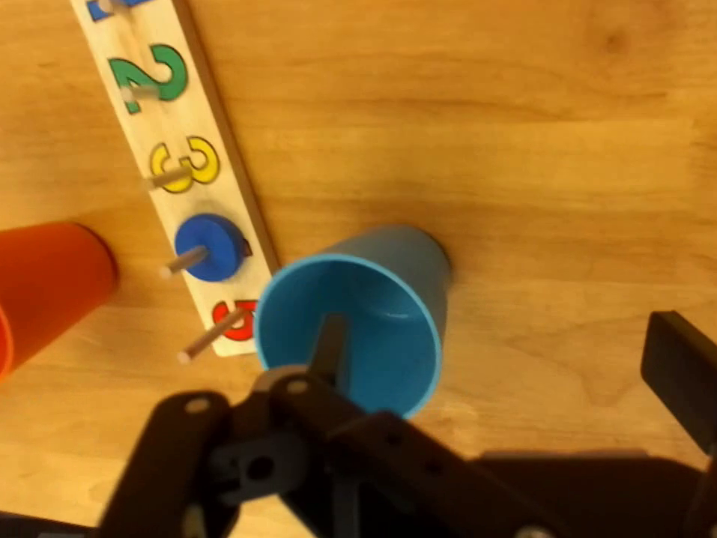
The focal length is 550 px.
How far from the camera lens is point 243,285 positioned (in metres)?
0.310

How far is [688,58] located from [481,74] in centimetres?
8.5

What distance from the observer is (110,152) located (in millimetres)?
322

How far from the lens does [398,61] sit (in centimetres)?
25.4

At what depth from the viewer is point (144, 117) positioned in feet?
0.962

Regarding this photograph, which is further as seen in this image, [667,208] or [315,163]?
[315,163]

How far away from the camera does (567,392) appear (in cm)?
28.5

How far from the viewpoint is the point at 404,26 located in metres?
0.248

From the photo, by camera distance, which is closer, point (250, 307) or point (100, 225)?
point (250, 307)

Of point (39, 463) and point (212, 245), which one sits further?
point (39, 463)

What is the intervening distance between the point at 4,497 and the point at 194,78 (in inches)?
15.60

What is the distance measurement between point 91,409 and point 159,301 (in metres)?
0.115

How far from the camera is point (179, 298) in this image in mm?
344

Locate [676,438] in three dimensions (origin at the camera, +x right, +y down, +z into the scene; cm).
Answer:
(16.6, 8.9, 27.4)

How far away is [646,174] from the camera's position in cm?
23.6

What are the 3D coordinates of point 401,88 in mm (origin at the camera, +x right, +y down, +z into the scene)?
(20, -85, 258)

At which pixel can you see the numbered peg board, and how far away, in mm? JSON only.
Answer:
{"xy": [162, 128], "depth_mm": 292}

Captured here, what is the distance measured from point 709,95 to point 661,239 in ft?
0.210
